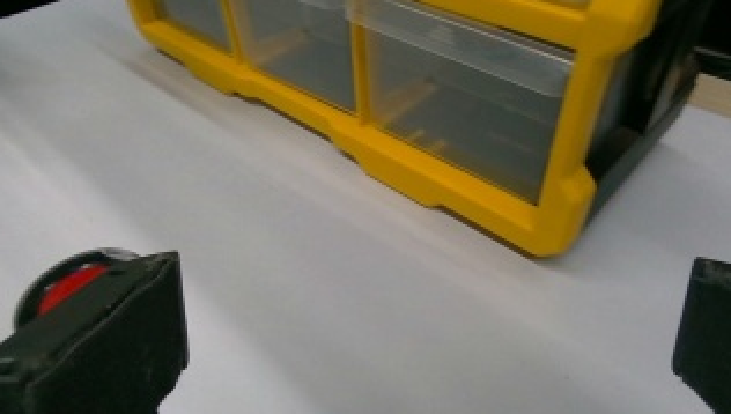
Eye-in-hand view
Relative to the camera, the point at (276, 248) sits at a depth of 10.4 inches.
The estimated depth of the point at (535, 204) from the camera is 9.5 inches.
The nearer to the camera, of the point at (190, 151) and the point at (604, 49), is the point at (604, 49).
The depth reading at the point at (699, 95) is 13.7 inches.
